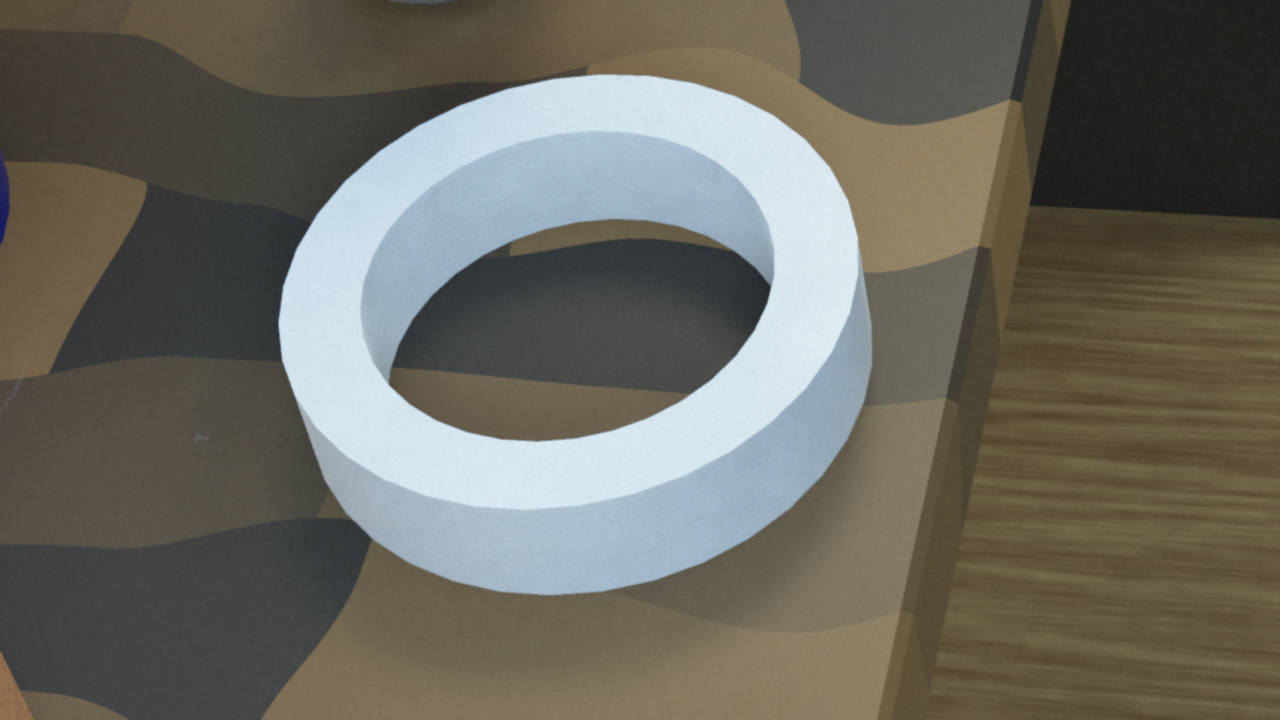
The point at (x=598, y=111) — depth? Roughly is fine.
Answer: It's 26 inches away.
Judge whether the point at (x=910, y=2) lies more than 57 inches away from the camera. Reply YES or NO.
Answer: NO.
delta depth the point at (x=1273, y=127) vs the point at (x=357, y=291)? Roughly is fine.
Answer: By about 35 inches.
